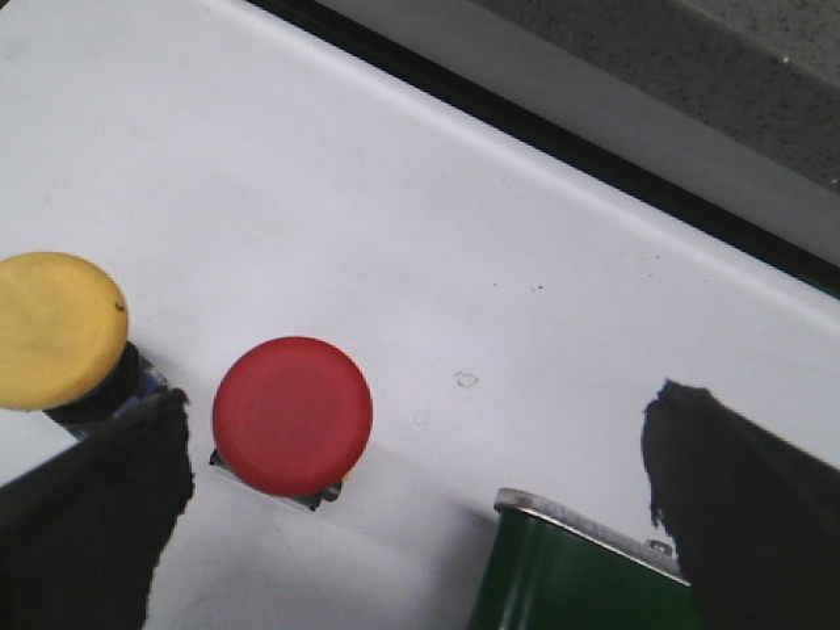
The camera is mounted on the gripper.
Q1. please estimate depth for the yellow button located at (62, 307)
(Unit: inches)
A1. around 6.0 in

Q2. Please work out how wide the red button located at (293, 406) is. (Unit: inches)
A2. around 1.5 in

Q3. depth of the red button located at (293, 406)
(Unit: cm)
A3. around 15.7 cm

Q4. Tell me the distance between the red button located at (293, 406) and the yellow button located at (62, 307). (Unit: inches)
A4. around 2.3 in

